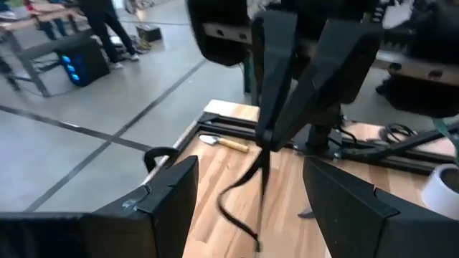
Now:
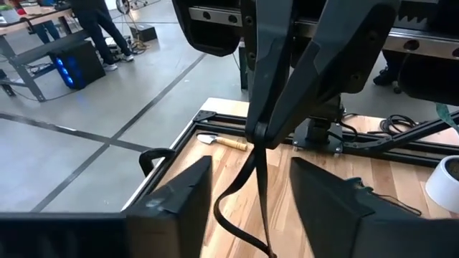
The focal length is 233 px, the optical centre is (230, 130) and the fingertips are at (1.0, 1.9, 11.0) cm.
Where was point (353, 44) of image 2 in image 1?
[346, 65]
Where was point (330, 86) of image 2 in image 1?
[326, 99]
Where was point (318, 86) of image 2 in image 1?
[316, 99]
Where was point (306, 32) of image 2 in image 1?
[307, 52]
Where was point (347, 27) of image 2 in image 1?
[341, 51]
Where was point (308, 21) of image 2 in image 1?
[309, 43]
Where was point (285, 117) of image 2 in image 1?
[289, 124]
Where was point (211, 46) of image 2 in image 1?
[221, 57]
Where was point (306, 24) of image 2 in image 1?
[307, 45]
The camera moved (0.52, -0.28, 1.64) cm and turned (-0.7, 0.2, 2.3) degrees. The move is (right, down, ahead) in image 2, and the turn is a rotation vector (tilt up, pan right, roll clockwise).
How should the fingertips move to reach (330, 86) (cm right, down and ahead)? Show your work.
In image 1: (326, 99)
Lens distortion: small
Without the rotation = (326, 99) rotated by (0.7, -0.2, -2.3) degrees = (324, 92)
Disparity in x = 324 - 330 = -6 px, too small to triangulate
Depth by eye ≈ 12.4 cm
Right of the camera = (x - centre x) · depth / focal length = (330 - 230) · 12.4 / 233 = 5.3 cm
Down from the camera = (y - centre y) · depth / focal length = (86 - 130) · 12.4 / 233 = -2.3 cm
From the fingertips = (right, down, depth) - fingertips = (5.3, -2.3, 12.4) - (1.0, 1.9, 11.0) = (4.3, -4.2, 1.4) cm
Is that point where the fingertips would close? no
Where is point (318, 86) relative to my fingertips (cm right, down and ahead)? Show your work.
In image 1: (316, 99)
Lens distortion: small
Without the rotation = (316, 99) rotated by (0.7, -0.2, -2.3) degrees = (314, 93)
Disparity in y = 93 - 86 = 7 px, too small to triangulate
Depth by eye ≈ 10.7 cm
Right of the camera = (x - centre x) · depth / focal length = (318 - 230) · 10.7 / 233 = 4.0 cm
Down from the camera = (y - centre y) · depth / focal length = (86 - 130) · 10.7 / 233 = -2.0 cm
From the fingertips = (right, down, depth) - fingertips = (4.0, -2.0, 10.7) - (1.0, 1.9, 11.0) = (3.0, -3.9, -0.3) cm
Is that point where the fingertips would close? no
